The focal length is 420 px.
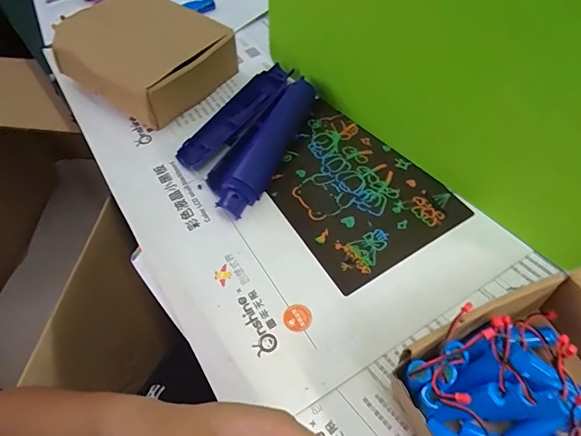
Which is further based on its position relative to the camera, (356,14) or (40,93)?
(40,93)

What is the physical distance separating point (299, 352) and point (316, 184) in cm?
16.2

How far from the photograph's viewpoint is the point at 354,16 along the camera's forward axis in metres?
0.43

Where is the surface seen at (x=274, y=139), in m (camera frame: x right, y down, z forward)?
(-0.016, -0.078, 0.421)

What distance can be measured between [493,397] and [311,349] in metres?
0.13

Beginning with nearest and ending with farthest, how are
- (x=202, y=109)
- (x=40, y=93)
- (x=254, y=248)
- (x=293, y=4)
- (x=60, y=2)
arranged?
(x=254, y=248) < (x=293, y=4) < (x=202, y=109) < (x=60, y=2) < (x=40, y=93)

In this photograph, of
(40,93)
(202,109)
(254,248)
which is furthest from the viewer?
(40,93)

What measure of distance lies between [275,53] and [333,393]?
35.9 cm

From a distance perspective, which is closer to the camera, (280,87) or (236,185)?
(236,185)

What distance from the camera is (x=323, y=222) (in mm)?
389

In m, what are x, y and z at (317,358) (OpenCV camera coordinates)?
(0.021, 0.107, 0.323)

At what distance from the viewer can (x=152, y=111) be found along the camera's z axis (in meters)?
0.44

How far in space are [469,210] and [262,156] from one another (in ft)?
0.65

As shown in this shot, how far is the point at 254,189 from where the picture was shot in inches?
15.90

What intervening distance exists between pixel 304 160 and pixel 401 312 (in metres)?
0.18

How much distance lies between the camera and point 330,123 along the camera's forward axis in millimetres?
450

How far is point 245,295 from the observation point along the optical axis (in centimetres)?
35.3

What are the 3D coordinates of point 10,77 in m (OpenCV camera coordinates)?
(-0.444, -0.222, 0.669)

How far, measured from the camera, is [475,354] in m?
0.29

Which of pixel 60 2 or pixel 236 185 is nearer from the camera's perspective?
pixel 236 185

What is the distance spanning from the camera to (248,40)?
53.9 centimetres

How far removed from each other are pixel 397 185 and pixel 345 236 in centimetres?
7.5

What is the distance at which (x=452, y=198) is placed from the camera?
1.284 ft
